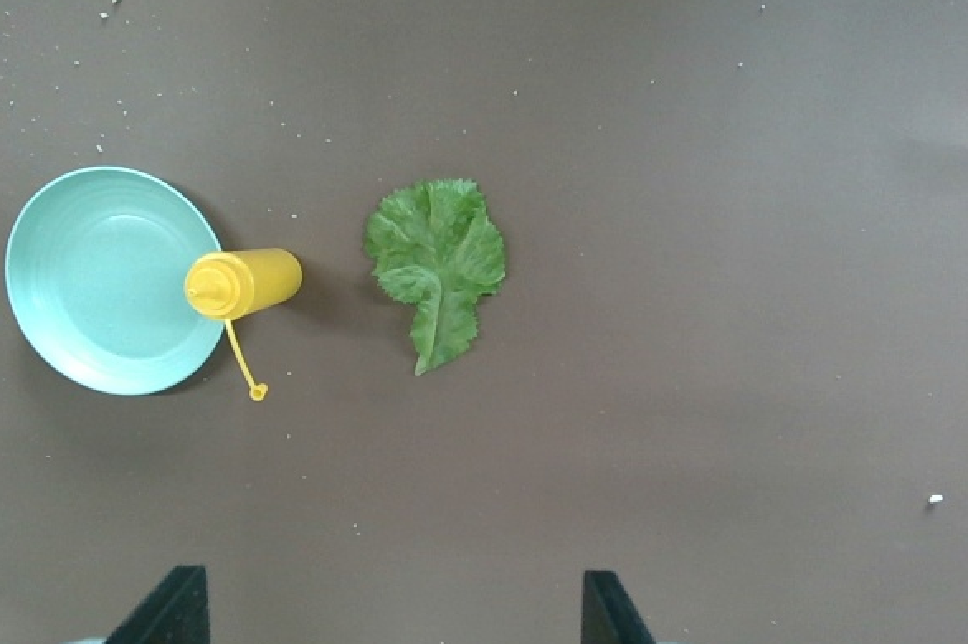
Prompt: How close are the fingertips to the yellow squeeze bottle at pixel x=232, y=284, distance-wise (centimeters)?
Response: 30.6 cm

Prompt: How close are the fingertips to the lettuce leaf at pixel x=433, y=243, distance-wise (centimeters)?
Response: 41.7 cm

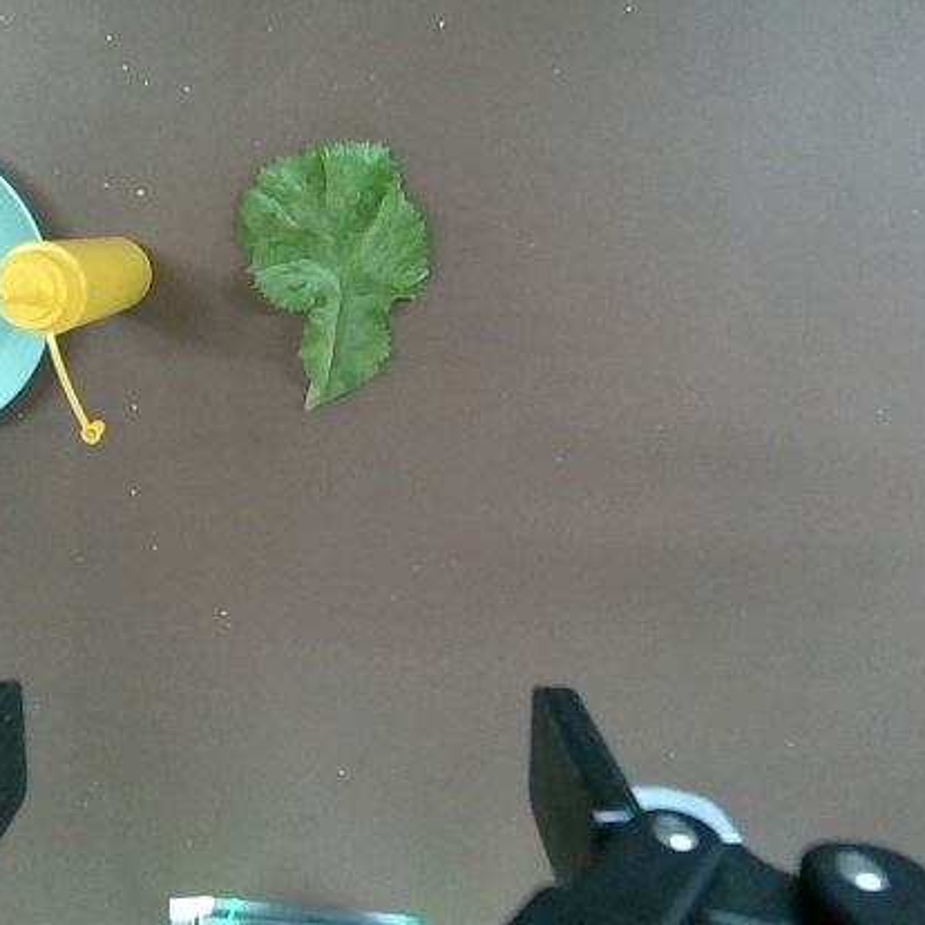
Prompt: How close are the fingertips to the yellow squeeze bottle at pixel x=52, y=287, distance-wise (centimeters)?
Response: 30.6 cm

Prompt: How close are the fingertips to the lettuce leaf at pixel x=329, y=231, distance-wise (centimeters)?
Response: 41.7 cm

